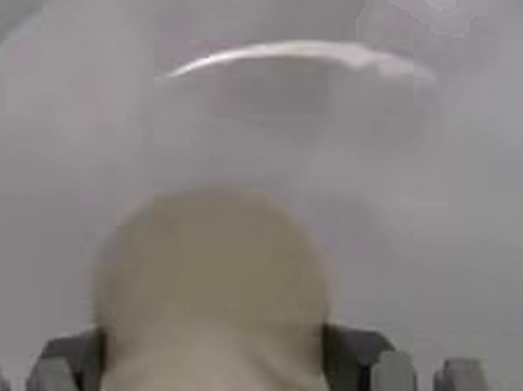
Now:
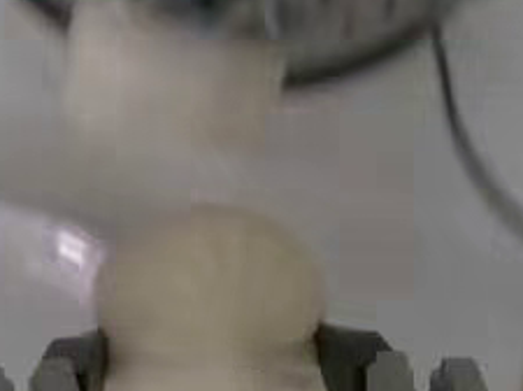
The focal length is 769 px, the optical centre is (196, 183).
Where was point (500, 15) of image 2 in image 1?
out of view
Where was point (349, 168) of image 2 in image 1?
out of view
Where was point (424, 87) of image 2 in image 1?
out of view
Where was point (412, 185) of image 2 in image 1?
out of view
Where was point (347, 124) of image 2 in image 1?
out of view
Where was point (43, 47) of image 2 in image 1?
out of view
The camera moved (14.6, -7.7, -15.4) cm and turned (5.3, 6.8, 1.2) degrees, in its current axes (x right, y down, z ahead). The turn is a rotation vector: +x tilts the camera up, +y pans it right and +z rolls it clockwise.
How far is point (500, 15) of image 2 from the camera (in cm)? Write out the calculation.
In image 1: out of view, so can't triangulate
Depth ≈ 54.4 cm
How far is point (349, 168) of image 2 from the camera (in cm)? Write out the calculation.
In image 1: out of view, so can't triangulate
Depth ≈ 51.2 cm
